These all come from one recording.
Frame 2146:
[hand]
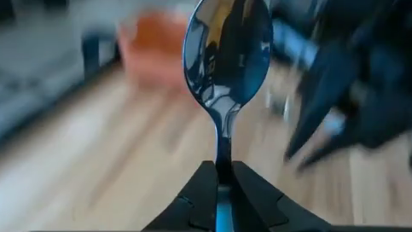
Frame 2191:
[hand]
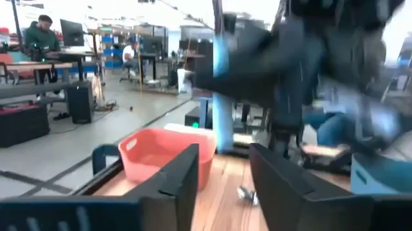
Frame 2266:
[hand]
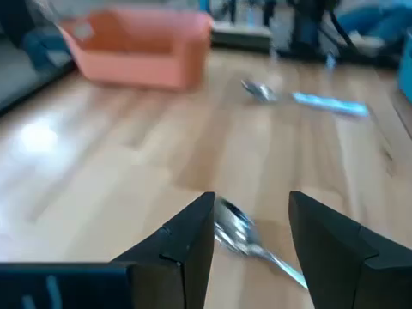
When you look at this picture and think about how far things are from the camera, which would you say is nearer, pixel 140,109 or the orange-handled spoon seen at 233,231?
the orange-handled spoon seen at 233,231
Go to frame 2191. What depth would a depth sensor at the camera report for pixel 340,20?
6 inches
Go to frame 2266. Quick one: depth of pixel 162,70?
16 inches
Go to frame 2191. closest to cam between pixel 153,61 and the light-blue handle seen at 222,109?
the light-blue handle seen at 222,109
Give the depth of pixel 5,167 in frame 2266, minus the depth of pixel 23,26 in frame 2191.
-114 inches
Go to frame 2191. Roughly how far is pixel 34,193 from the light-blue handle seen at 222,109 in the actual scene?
83 inches
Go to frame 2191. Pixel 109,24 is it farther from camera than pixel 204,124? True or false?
true
